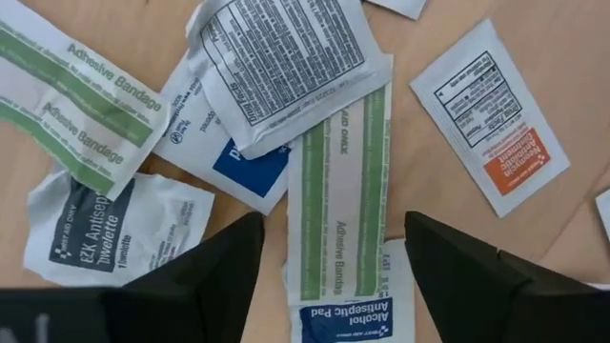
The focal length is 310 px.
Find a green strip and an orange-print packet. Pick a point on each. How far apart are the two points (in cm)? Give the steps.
Green strip: pixel (17, 52), depth: about 8.8 cm
Orange-print packet: pixel (471, 90), depth: about 10.3 cm
Difference in the image plane: about 13.8 cm
Depth difference = 10.3 - 8.8 = 1.5 cm
Straight-line distance = sqrt(difference in the image plane^2 + depth difference^2) = sqrt(13.8^2 + 1.5^2) = 13.9 cm
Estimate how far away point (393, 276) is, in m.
0.116
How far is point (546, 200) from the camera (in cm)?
11.5
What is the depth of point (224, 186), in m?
0.102
